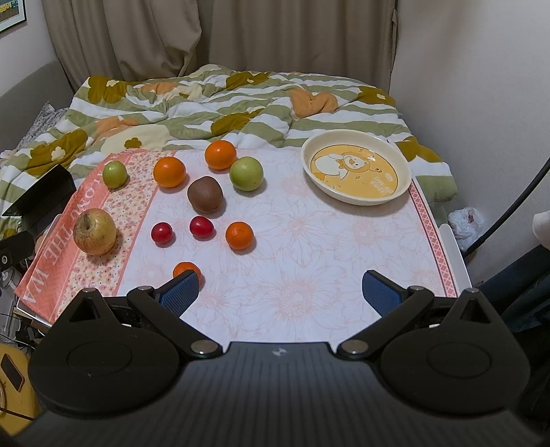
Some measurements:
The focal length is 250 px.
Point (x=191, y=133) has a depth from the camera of 851 mm.
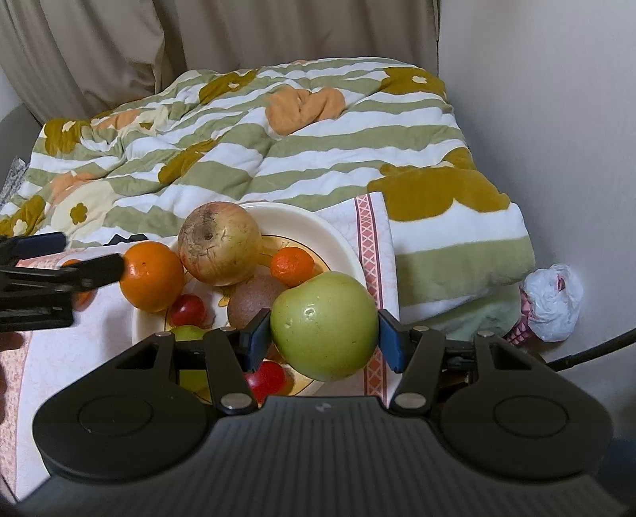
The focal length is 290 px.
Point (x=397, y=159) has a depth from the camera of 594 mm.
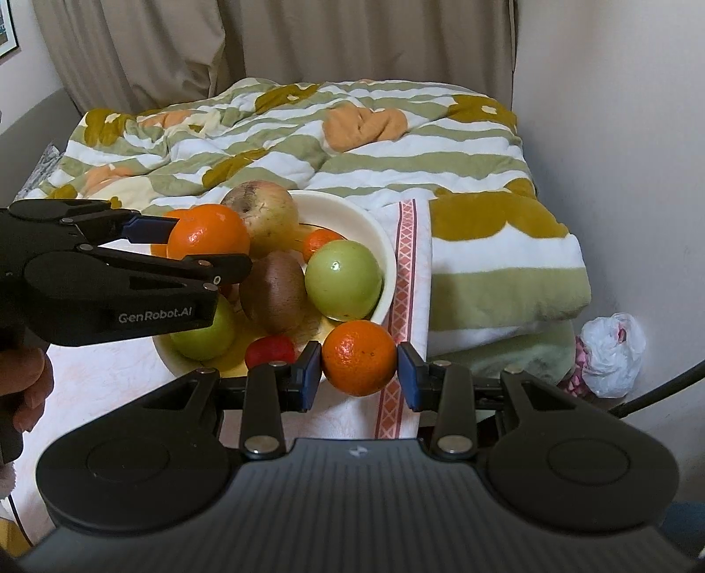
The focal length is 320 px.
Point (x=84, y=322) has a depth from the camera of 84 mm.
